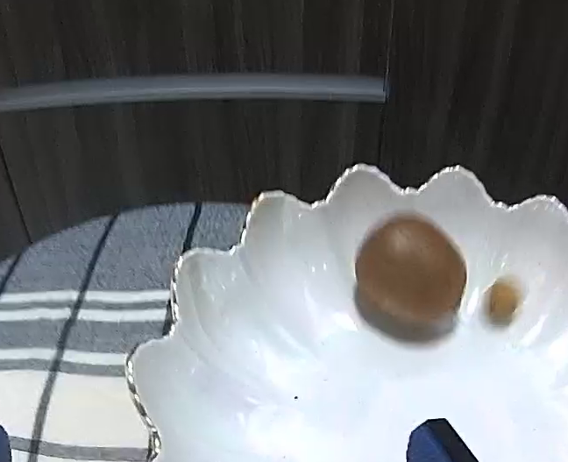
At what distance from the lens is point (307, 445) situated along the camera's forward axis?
249 millimetres

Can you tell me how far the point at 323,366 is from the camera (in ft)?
0.939

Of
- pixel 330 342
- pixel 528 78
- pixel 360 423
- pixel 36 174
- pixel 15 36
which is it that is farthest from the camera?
pixel 36 174

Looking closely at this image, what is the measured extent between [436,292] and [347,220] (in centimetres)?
6.9

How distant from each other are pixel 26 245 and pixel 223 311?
768mm

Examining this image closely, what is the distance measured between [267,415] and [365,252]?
10.1 cm

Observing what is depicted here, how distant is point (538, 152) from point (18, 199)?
863 millimetres

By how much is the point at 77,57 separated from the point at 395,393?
633 millimetres

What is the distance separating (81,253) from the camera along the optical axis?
14.17 inches

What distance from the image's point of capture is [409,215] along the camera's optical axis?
320 millimetres

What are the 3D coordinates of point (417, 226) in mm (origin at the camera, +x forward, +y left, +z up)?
(282, -71, 3)

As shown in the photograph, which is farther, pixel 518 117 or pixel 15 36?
pixel 518 117

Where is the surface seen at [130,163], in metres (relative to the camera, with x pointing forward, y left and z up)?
(0.797, 0.233, 0.106)

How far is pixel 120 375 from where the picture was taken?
0.925 ft

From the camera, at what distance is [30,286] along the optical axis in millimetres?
332

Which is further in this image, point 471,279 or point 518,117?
point 518,117

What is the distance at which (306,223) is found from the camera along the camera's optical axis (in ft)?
0.996

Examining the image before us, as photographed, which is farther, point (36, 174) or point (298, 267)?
point (36, 174)

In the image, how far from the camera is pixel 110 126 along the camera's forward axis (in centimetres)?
75.5

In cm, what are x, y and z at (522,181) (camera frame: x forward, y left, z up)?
(83.4, -39.9, 8.8)

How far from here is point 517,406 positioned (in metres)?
0.266

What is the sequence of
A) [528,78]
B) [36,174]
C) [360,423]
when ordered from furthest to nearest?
[36,174] → [528,78] → [360,423]

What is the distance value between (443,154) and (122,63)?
491 millimetres
